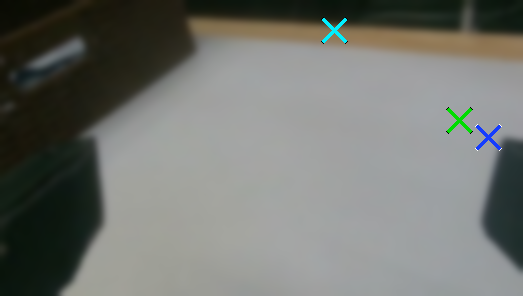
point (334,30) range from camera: 21.4 inches
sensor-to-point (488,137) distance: 11.7 inches
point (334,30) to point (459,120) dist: 10.7 inches
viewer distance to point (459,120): 12.6 inches
